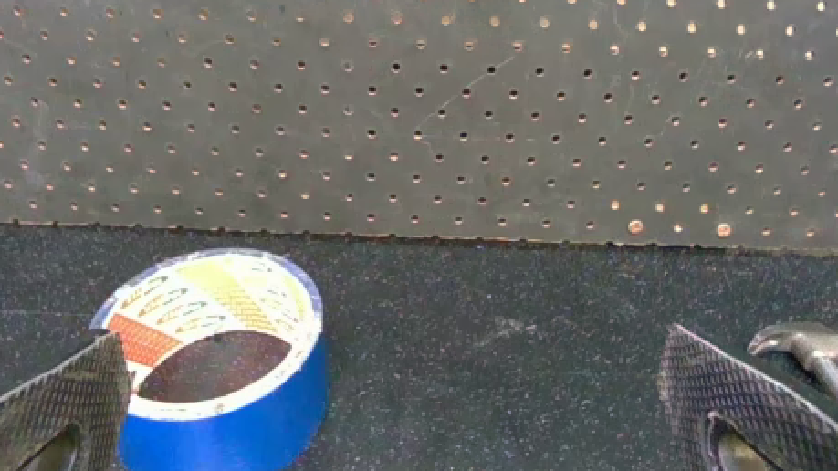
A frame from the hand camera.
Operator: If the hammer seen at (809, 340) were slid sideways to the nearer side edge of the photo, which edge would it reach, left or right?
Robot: Right
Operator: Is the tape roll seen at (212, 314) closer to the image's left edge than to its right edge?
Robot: Yes
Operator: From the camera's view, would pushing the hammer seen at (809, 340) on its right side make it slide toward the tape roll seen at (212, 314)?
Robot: Yes
